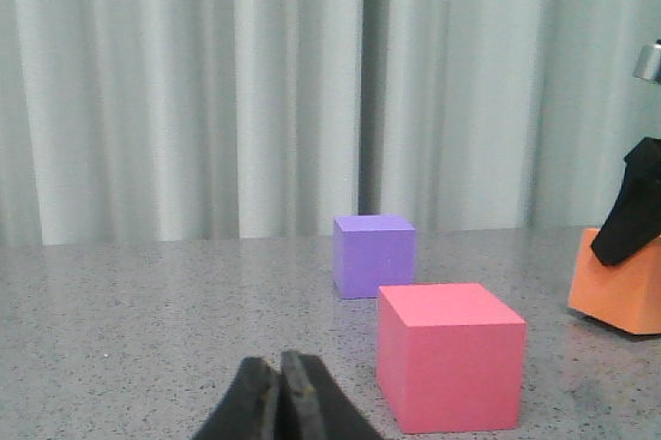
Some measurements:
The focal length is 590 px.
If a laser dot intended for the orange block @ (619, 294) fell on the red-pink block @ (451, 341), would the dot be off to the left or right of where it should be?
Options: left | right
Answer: left
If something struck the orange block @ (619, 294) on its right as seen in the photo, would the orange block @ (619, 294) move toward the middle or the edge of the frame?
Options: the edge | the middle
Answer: the middle
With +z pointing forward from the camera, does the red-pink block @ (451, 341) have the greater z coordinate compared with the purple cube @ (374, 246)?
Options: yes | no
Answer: no
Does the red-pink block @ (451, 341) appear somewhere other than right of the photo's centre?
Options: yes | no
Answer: no
